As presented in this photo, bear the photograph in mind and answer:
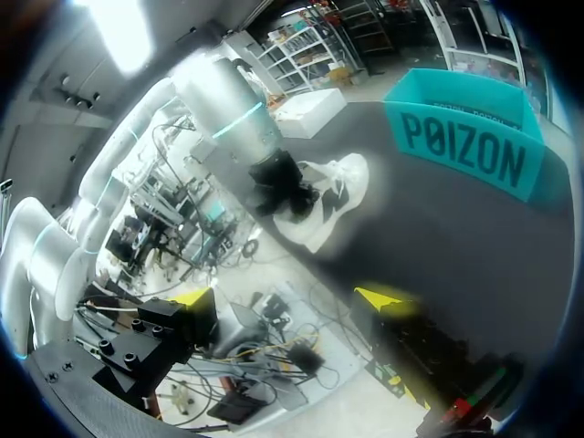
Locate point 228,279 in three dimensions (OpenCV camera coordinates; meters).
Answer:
(-0.557, 0.562, 1.746)

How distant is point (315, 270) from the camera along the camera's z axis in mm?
410

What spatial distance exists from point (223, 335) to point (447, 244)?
118.6cm

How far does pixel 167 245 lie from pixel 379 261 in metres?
3.783

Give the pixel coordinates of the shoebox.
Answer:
(465,151)

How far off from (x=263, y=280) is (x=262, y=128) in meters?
1.394

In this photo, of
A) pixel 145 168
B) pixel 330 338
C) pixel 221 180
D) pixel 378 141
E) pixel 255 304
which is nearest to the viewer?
pixel 378 141

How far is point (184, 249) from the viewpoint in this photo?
6.440 feet

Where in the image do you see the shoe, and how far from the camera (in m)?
(337,193), 0.405 m

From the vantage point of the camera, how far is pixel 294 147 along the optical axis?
0.785m

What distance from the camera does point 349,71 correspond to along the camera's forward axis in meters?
2.730

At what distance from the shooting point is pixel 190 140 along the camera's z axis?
3.775m

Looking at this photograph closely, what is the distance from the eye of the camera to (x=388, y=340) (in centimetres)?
6.3

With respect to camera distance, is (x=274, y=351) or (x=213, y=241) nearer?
(x=274, y=351)

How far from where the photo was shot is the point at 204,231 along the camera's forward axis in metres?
2.067

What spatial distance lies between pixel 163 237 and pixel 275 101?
178.30 inches

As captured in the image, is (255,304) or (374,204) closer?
(374,204)

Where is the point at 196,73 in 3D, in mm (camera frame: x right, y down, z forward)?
(-119, -196, 179)

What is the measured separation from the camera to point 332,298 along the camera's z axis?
3.534 ft
